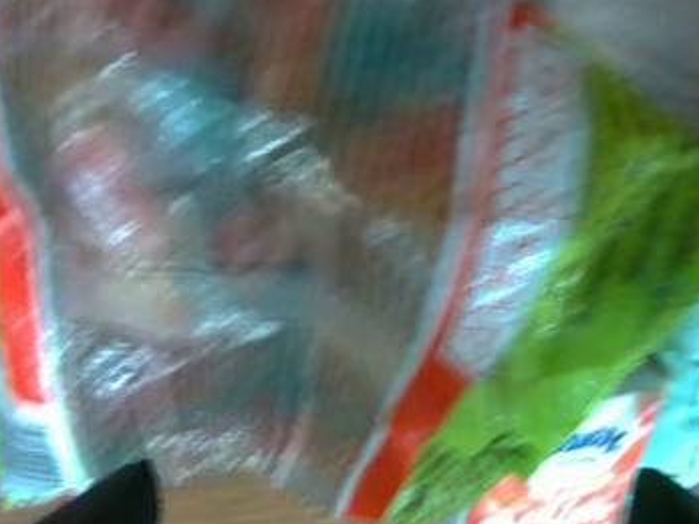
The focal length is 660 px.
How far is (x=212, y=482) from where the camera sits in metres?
0.186

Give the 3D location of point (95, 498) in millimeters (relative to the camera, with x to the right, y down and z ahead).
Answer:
(-30, 29, 81)

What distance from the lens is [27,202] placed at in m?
0.107

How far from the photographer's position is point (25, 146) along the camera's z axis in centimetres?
10.4

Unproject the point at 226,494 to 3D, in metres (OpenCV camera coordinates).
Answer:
(-0.035, 0.067, 0.191)

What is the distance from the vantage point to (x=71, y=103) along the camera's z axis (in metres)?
0.102

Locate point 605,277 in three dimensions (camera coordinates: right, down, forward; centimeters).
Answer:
(5.3, 0.3, 13.3)

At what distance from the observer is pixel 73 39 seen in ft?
0.328

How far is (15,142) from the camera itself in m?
0.104

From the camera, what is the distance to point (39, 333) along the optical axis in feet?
0.384

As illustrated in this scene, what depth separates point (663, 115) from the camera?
0.479ft

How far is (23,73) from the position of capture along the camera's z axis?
101 mm
